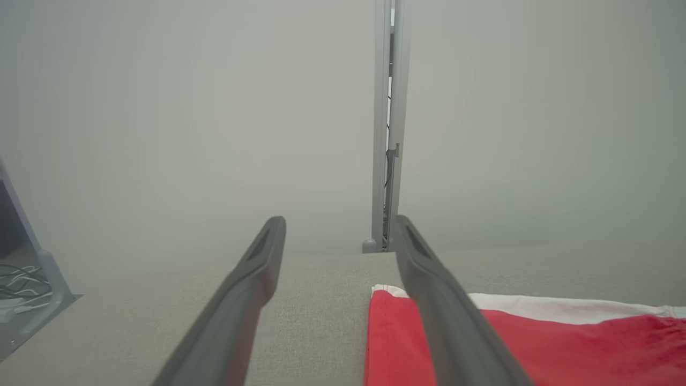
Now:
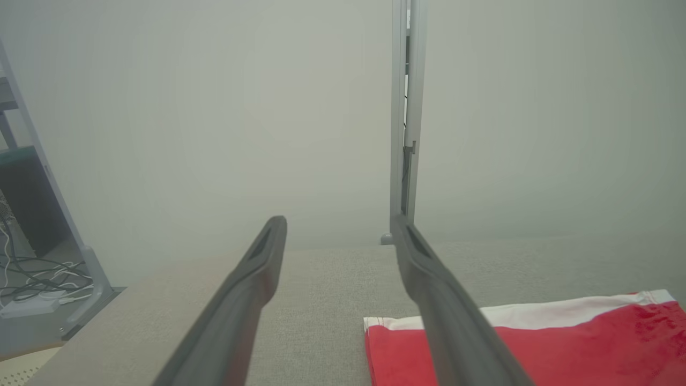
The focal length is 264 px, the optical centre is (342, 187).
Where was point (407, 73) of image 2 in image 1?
[391, 73]
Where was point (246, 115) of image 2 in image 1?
[219, 112]
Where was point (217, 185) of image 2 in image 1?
[186, 186]
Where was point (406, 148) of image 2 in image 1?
[389, 151]
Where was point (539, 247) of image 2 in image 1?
[526, 257]
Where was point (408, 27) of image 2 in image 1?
[392, 24]
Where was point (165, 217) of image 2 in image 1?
[129, 221]
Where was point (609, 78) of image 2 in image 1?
[593, 84]
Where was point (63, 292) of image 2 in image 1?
[20, 300]
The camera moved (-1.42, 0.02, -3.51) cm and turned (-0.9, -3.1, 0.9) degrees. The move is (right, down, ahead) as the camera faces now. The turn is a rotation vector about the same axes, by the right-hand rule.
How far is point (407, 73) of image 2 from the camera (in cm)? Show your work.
Same point in image 1: (391, 73)
Lens distortion: small
With the camera's turn undone = (391, 73) rotated by (0.9, 3.1, -0.9) degrees = (404, 66)
Shift in y = 66 − 73 = -7 px, too small to triangulate
Depth by eye ≈ 61.5 cm
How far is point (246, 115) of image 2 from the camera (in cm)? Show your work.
Same point in image 1: (219, 112)
Lens distortion: small
With the camera's turn undone = (219, 112) rotated by (0.9, 3.1, -0.9) degrees = (234, 111)
Shift in x = 234 − 246 = -12 px
Pixels from centre = 234 − 342 = -108 px
Depth = (focal length × move right − pixels from centre × move ahead) / shift = (264 × (-1.42) − (-108) × (-3.51)) / (-12) = (-374.88 − 379.08) / (-12) = -753.96 / (-12) = 62.8 cm
